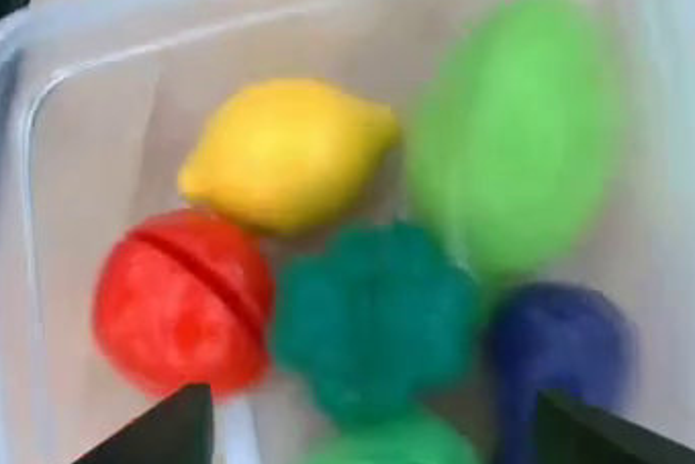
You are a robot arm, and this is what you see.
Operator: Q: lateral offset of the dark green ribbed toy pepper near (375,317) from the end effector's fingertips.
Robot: 0.6 centimeters right.
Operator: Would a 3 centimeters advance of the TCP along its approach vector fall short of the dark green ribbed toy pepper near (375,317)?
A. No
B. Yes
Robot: B.
